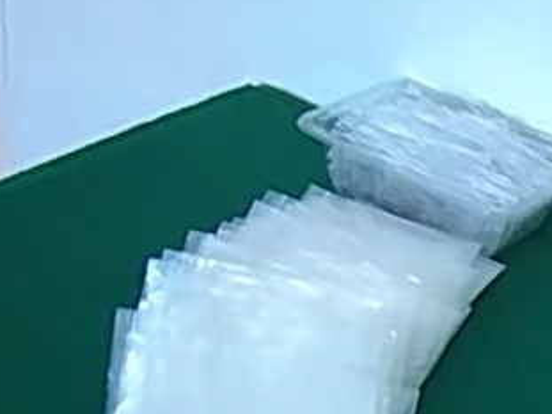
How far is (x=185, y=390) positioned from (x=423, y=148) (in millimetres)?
295

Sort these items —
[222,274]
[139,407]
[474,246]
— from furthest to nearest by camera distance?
[474,246] > [222,274] > [139,407]

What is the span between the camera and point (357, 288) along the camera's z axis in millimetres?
597

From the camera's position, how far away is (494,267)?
71.8 cm

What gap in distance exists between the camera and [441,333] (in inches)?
24.60

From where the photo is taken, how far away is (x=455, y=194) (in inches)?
29.28

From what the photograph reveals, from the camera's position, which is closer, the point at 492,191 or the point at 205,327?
the point at 205,327

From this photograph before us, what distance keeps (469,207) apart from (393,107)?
11.1 cm

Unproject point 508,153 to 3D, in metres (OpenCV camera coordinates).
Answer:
(0.153, -0.035, 0.767)

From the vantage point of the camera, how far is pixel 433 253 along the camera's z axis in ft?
2.28

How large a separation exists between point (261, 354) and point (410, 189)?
0.25 metres

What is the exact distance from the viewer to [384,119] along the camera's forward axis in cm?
79.7

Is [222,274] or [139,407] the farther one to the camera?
[222,274]

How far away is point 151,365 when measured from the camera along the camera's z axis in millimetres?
552

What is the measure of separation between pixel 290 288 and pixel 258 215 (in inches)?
3.72

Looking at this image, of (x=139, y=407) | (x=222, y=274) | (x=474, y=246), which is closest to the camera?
(x=139, y=407)

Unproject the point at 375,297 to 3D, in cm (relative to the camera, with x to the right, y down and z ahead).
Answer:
(5.1, 4.6, 59.2)

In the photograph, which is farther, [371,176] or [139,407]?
[371,176]

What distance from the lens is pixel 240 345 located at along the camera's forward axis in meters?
0.56

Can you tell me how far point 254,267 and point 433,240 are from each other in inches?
6.21

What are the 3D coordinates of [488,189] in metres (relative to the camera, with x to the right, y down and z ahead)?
(0.134, -0.011, 0.730)

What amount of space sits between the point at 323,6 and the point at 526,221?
508mm

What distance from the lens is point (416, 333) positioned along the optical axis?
593 millimetres
